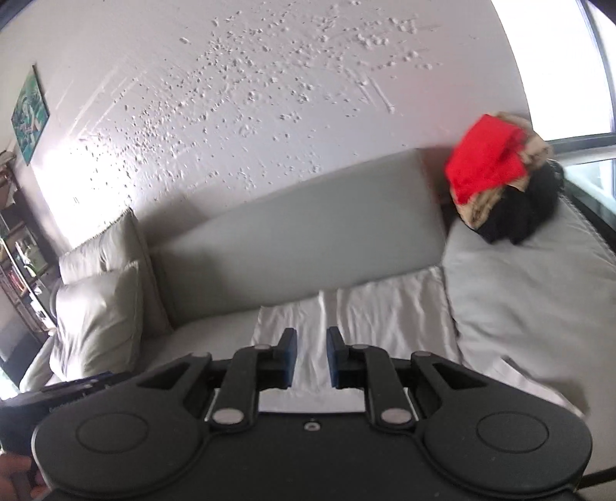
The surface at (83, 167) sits 35.2 inches from the camera.
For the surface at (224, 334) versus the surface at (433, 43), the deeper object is the surface at (224, 334).
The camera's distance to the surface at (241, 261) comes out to 30.5 inches.
